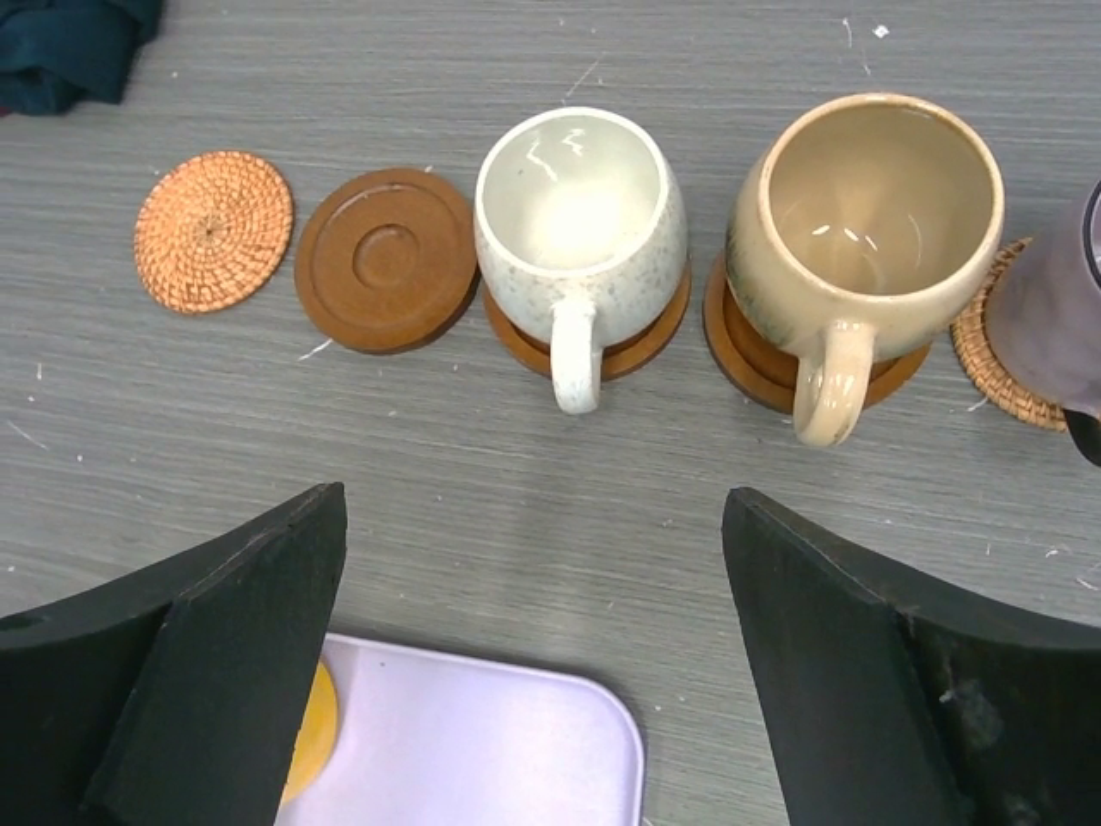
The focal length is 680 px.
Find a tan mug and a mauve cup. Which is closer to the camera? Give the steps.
Tan mug: at (866, 228), depth ≈ 29.0 cm
Mauve cup: at (1045, 302), depth ≈ 25.7 cm
Compare the depths: 25.7 < 29.0
Closer: mauve cup
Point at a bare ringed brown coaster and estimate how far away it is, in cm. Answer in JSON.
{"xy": [387, 262], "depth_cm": 38.0}
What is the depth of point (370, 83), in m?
0.41
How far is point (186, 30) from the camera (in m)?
0.45
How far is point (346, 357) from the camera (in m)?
0.38
